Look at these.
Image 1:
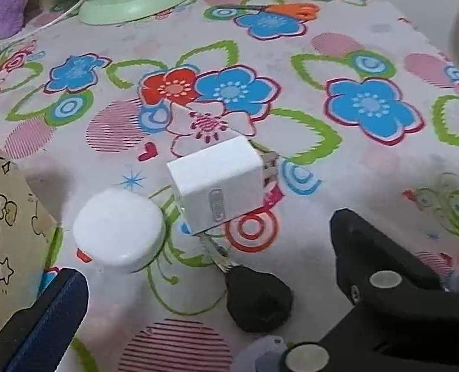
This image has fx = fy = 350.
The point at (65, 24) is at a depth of 43.4 centimeters.
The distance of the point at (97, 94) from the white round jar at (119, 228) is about 16.7 centimeters.
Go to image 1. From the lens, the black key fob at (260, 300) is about 16.4 centimeters away.
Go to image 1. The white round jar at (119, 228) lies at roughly 18.3 centimeters from the camera.
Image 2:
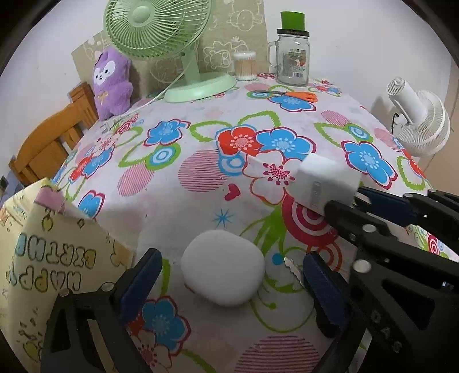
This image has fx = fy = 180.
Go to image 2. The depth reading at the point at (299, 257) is 11.5 centimeters.
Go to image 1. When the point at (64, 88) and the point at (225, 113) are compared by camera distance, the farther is the point at (64, 88).
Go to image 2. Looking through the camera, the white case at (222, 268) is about 10.2 centimeters away.
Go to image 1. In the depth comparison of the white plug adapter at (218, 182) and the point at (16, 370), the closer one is the point at (16, 370).
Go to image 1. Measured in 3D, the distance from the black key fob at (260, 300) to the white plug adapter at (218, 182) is 6.1 centimeters.
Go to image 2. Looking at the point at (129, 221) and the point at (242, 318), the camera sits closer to the point at (242, 318).
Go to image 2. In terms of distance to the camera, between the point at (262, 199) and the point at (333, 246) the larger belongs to the point at (262, 199).
